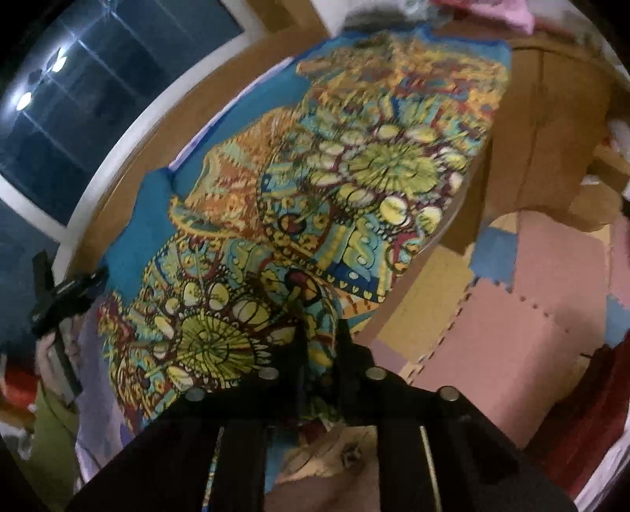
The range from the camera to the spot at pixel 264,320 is 6 inches.
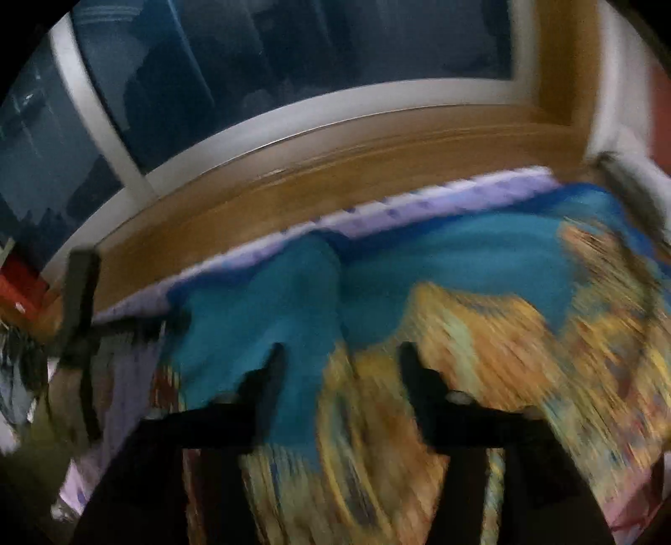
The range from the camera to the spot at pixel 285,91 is 12 inches.
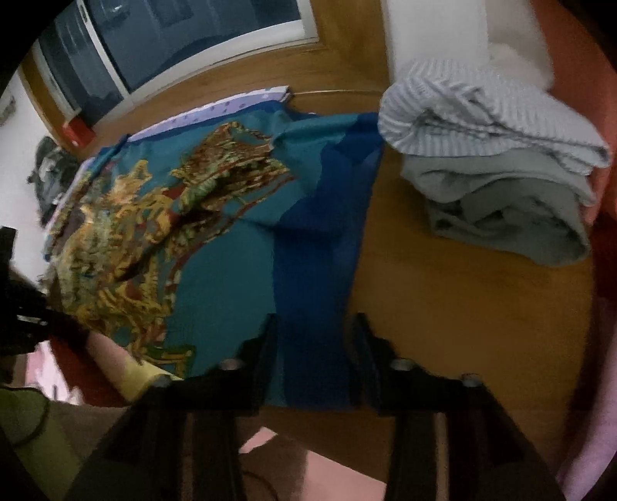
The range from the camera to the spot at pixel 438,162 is 5 inches.
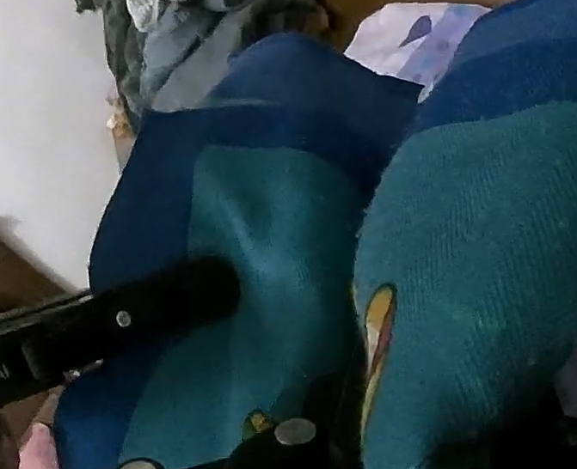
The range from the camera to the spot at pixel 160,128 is 9 inches.
